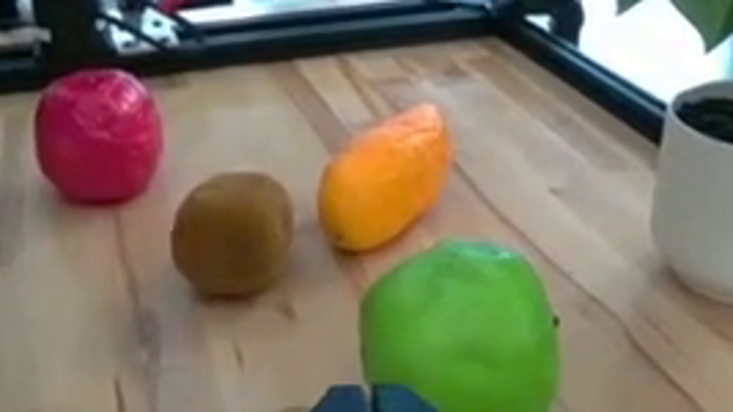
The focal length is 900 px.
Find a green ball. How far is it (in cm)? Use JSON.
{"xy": [454, 311], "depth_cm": 31.2}
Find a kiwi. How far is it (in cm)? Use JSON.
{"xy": [234, 215], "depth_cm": 42.2}
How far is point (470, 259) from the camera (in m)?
0.325
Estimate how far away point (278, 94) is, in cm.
69.2
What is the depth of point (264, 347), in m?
0.410
